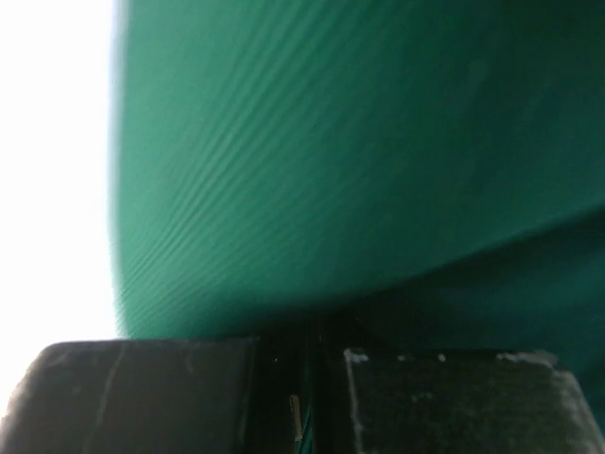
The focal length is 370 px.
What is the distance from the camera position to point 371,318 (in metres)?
0.094

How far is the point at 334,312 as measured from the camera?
93mm

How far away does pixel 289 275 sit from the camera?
0.082 meters

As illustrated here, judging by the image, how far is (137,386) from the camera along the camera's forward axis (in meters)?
0.032

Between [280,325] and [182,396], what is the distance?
0.057m

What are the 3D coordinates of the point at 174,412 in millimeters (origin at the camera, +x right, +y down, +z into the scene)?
(-11, 15, 30)

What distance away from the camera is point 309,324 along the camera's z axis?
0.090 metres

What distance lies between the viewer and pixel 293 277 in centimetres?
8.3

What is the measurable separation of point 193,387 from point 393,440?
1.7cm

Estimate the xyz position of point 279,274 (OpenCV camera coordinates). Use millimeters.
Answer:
(-7, 9, 82)

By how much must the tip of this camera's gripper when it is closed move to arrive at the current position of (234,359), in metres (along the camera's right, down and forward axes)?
(-0.005, -0.006, -0.116)

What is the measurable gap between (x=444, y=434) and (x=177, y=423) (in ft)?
0.071

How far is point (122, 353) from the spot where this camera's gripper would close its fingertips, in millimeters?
117

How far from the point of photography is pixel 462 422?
3.0cm

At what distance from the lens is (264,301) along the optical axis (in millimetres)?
86

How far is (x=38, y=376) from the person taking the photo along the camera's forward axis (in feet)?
0.107

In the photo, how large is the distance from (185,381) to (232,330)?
60 millimetres

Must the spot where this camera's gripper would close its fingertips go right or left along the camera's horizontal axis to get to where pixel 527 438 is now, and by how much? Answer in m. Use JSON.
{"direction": "right", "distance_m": 0.019}

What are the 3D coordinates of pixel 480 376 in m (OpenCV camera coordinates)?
(0.015, 0.013, 0.032)

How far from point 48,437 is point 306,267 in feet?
0.184
